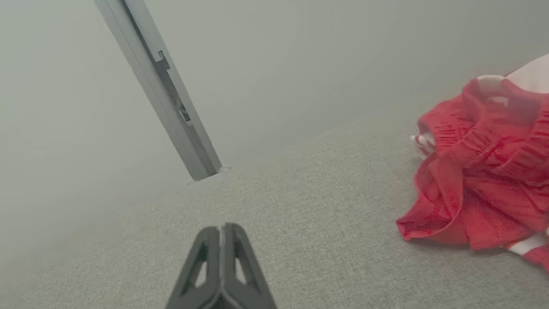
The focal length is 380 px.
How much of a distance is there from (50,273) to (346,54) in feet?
1.952

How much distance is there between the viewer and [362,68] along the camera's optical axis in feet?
2.405

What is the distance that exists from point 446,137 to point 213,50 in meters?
0.501

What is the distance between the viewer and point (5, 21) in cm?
60.5

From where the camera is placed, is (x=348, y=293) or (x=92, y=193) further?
(x=92, y=193)

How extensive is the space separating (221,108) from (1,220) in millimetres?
583

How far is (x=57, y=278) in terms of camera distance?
1.242ft

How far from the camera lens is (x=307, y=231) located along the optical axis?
0.310 m

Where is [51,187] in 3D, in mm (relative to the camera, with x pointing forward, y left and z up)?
(764, 489, -72)

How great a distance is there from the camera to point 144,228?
1.354ft

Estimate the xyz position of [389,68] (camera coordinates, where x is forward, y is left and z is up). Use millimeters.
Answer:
(739, -206, 157)

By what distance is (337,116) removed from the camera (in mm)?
770

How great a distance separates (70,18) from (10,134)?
10.87 inches

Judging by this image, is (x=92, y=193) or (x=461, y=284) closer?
(x=461, y=284)

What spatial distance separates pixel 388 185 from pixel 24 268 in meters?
0.441

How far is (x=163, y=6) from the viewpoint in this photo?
0.643m

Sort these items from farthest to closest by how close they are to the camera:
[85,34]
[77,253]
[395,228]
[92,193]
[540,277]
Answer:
[92,193], [85,34], [77,253], [395,228], [540,277]

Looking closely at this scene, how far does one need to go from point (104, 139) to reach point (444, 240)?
66.3cm

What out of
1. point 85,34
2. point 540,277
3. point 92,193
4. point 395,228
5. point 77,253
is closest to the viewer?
point 540,277

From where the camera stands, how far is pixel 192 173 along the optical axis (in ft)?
2.610

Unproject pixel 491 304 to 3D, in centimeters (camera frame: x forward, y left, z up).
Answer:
(21.9, -11.7, -8.2)

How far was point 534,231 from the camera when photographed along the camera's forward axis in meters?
0.238

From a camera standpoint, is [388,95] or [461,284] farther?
[388,95]
